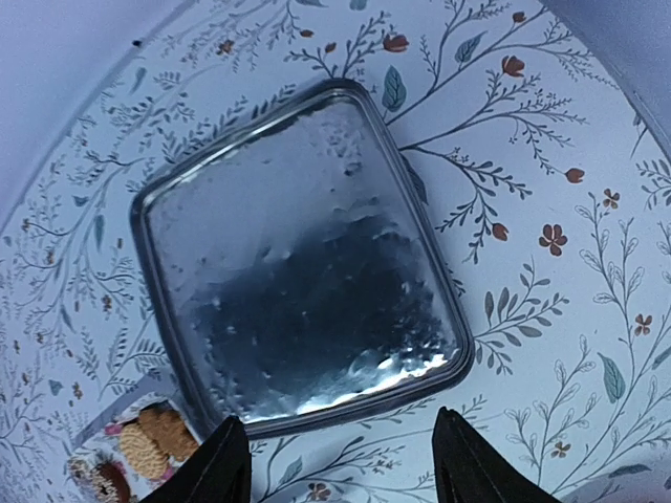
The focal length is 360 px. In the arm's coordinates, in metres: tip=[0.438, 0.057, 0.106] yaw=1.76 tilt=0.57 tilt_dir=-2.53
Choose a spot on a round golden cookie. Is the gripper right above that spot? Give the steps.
Round golden cookie: at (148, 460)
Where the gripper would land: (386, 357)
Gap right in the picture: about -0.176 m
Gap up in the picture: about -0.096 m
Picture right, in the arm's axes = (cos(yaw), sin(yaw)) = (cos(1.76), sin(1.76)) = (-0.188, 0.982)
Picture up, in the arm's axes = (-sin(yaw), cos(yaw)) = (-0.982, -0.188)
Move = gap right * picture right + gap up * picture up = -0.176 * (-0.188, 0.982) + (-0.096) * (-0.982, -0.188) = (0.127, -0.155) m
Goal = tip + move = (0.438, 0.057) + (0.127, -0.155) = (0.565, -0.098) m
Length of the move = sqrt(0.127^2 + (-0.155)^2) = 0.200 m
Lined up (within 0.02 m)? 0.200 >= 0.02, so no
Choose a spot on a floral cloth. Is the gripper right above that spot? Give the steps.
Floral cloth: at (541, 175)
Where the gripper would land: (386, 357)
Gap right in the picture: about 0.091 m
Gap up in the picture: about 0.097 m
Picture right, in the arm's axes = (cos(yaw), sin(yaw)) = (cos(1.76), sin(1.76)) = (-0.188, 0.982)
Picture up, in the arm's axes = (-sin(yaw), cos(yaw)) = (-0.982, -0.188)
Move = gap right * picture right + gap up * picture up = 0.091 * (-0.188, 0.982) + 0.097 * (-0.982, -0.188) = (-0.112, 0.071) m
Goal = tip + move = (0.438, 0.057) + (-0.112, 0.071) = (0.326, 0.128) m
Length of the move = sqrt((-0.112)^2 + 0.071^2) = 0.133 m
Lined up (within 0.02 m)? 0.133 >= 0.02, so no
